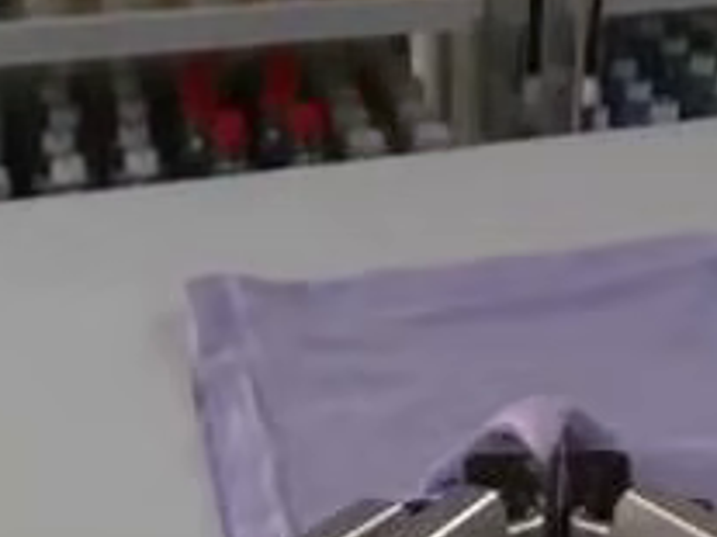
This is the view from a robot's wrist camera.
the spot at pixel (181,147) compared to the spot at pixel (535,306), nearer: the spot at pixel (535,306)
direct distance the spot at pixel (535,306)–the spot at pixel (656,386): 65 millimetres
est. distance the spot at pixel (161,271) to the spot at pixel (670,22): 1061 millimetres
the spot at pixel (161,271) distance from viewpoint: 492 millimetres
